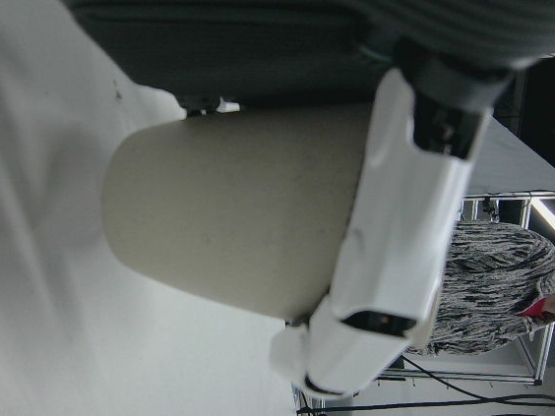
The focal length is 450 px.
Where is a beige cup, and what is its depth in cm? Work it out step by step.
Pixel: (227, 225)
Opposite edges: (203, 297), (247, 112)
Apparent size = √((247 − 203)² + (297 − 112)²) = 190 px
Actual size ≈ 5.4 cm
Distance = focal length × actual size / apparent size = 450 × 5.4 / 190 = 12.8 cm
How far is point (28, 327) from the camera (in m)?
0.152
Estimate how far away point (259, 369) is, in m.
0.472
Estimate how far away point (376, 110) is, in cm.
8.1
